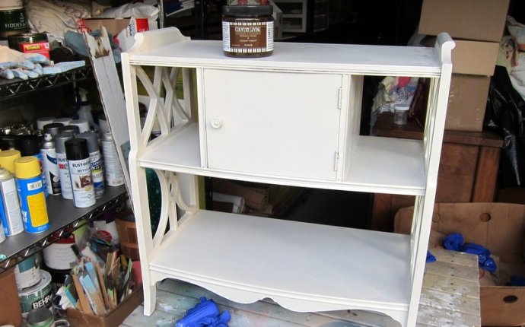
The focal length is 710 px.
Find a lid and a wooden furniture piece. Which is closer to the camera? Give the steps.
Lid: pixel (247, 11), depth ≈ 151.6 cm
Wooden furniture piece: pixel (453, 173), depth ≈ 219.6 cm
Comparison: 151.6 < 219.6
Closer to the camera: lid
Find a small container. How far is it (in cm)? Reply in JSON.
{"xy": [247, 30], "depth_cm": 153.5}
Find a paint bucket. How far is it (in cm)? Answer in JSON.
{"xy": [36, 295], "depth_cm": 180.2}
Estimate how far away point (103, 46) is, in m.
1.857
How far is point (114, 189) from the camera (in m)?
1.954
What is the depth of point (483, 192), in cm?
218.6
